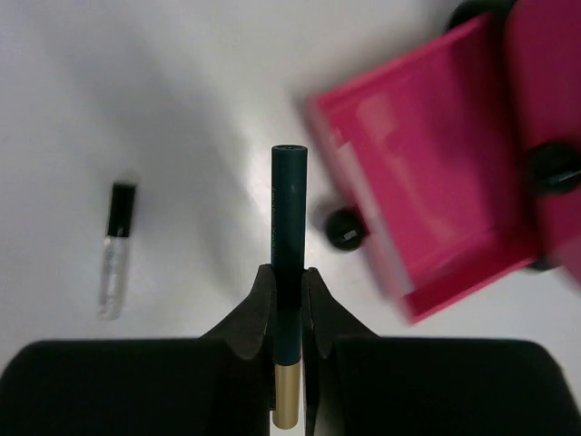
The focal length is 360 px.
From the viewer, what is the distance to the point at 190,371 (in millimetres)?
36

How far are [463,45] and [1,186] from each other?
0.301m

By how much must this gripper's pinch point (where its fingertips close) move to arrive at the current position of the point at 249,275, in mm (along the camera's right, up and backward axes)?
(-32, -17, -108)

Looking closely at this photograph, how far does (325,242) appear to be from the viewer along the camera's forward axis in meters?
0.266

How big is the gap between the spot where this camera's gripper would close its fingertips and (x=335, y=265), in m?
0.127

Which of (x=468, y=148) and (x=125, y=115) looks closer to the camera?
(x=125, y=115)

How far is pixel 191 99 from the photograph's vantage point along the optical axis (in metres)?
0.223

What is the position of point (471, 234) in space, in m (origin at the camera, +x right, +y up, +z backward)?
(0.137, -0.010, -0.279)

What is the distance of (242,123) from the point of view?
0.765 ft

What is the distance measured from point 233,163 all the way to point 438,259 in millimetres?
173

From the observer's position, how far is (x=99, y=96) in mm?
211

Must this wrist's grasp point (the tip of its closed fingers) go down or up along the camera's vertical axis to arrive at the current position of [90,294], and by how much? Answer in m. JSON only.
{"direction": "down", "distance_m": 0.026}

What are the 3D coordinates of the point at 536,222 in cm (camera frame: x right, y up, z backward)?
(18.1, 0.0, -26.8)

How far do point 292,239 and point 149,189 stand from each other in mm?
140

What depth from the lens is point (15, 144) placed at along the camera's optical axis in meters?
0.206

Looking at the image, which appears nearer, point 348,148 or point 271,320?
point 271,320

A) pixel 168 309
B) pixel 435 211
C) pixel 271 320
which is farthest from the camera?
pixel 435 211

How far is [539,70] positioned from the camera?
18.5 cm

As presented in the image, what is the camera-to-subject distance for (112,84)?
21.1cm

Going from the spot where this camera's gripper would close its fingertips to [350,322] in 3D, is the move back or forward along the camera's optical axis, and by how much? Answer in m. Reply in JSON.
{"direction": "back", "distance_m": 0.059}

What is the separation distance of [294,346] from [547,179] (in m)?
0.155

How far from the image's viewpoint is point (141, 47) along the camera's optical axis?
210mm

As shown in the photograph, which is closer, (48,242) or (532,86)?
(532,86)

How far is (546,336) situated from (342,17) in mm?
340

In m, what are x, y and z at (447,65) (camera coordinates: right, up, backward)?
(0.103, 0.108, -0.243)

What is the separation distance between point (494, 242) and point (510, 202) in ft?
0.112

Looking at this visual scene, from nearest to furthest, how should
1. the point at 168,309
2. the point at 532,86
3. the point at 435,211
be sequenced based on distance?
the point at 532,86, the point at 168,309, the point at 435,211
